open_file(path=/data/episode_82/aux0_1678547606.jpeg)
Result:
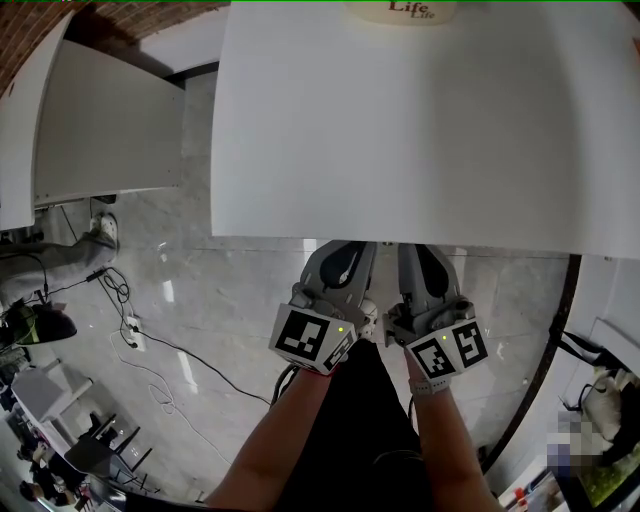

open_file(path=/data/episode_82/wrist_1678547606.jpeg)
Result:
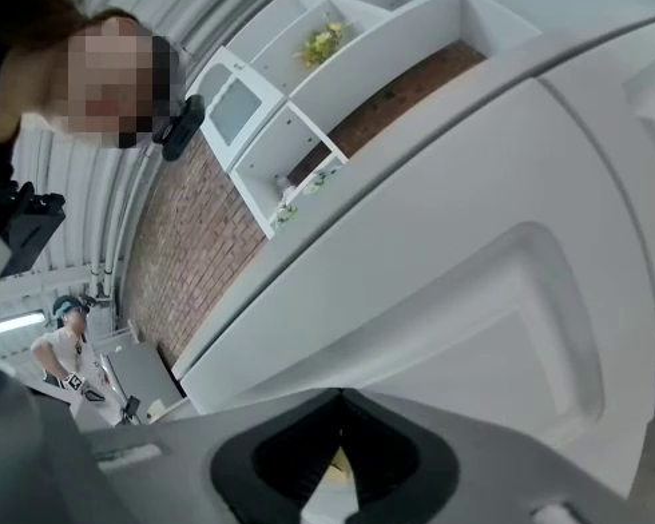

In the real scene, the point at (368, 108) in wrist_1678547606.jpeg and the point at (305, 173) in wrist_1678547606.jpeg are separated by 0.367 m, point to point.
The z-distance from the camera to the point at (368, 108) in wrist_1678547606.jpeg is 0.720 m.
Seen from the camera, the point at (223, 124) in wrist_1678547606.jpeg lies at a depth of 0.615 m.
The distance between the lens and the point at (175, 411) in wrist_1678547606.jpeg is 0.500 m.
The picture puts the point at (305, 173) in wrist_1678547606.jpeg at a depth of 0.820 m.
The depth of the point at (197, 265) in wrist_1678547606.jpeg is 1.228 m.
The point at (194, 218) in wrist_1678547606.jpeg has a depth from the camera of 1.211 m.
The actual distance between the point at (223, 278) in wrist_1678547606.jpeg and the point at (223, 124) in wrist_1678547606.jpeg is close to 0.802 m.
